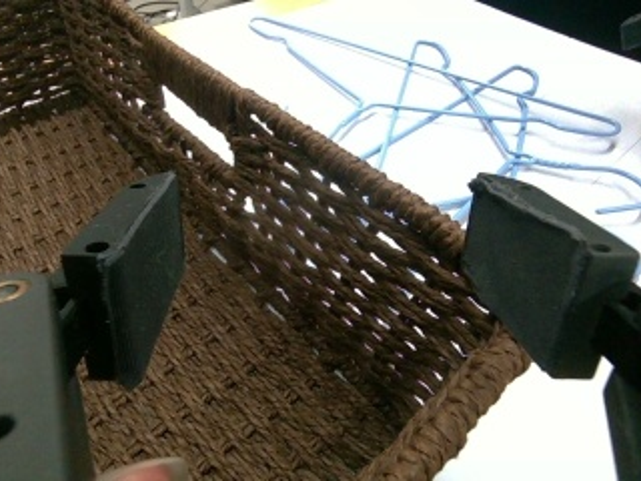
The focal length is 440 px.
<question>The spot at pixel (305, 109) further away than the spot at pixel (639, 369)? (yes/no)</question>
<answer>yes</answer>
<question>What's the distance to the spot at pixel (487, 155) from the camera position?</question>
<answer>roughly 37.2 cm</answer>
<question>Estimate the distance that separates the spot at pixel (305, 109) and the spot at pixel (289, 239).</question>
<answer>roughly 22.1 cm</answer>
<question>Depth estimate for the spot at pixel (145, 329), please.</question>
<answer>roughly 8.5 cm</answer>
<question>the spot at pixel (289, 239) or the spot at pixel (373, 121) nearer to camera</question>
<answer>the spot at pixel (289, 239)</answer>
